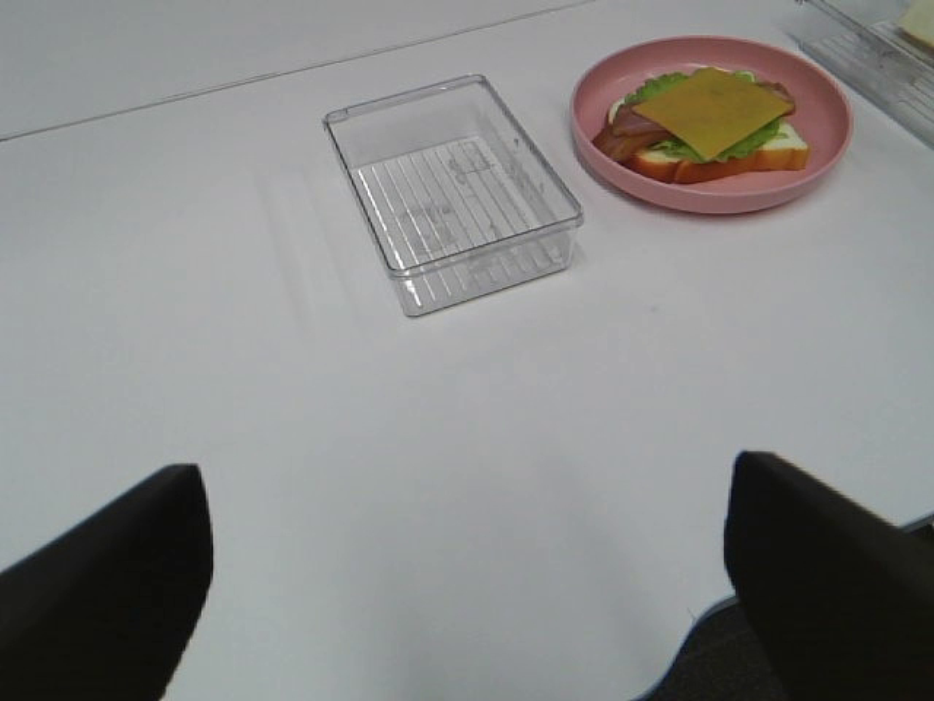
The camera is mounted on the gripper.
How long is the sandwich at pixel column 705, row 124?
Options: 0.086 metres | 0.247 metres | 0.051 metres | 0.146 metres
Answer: 0.146 metres
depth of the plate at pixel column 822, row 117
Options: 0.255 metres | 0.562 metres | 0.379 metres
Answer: 0.562 metres
